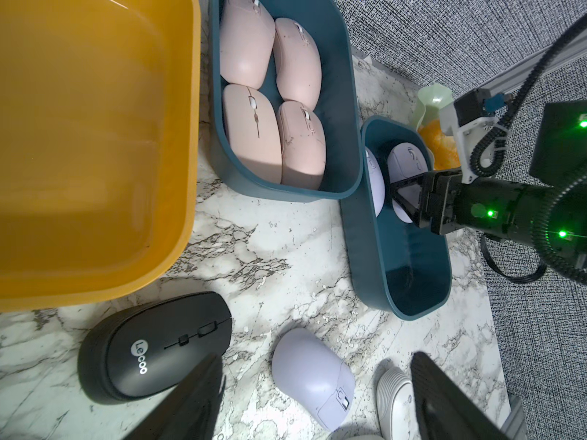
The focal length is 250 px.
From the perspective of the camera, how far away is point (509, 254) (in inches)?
21.69

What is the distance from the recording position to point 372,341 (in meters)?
0.32

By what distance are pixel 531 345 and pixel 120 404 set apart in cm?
78.4

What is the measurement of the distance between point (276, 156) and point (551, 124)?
0.745 ft

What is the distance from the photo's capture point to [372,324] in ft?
1.07

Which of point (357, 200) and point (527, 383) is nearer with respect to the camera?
point (357, 200)

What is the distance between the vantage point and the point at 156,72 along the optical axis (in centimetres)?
22.8

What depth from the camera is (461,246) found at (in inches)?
20.04

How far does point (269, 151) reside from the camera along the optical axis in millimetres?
252

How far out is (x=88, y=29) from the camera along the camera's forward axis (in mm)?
206

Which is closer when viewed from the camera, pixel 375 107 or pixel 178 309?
pixel 178 309

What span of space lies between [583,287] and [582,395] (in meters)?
0.22

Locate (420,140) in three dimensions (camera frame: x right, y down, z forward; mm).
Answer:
(194, -112, 360)

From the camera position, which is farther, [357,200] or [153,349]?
[357,200]

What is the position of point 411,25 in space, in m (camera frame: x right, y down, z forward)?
(0.205, -0.316, 0.416)

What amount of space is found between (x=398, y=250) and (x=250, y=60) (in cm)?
31.5

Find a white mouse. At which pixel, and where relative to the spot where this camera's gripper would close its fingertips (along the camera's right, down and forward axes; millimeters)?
(396, 399), offset (118, 152, 193)

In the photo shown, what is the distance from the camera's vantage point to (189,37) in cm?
19.2
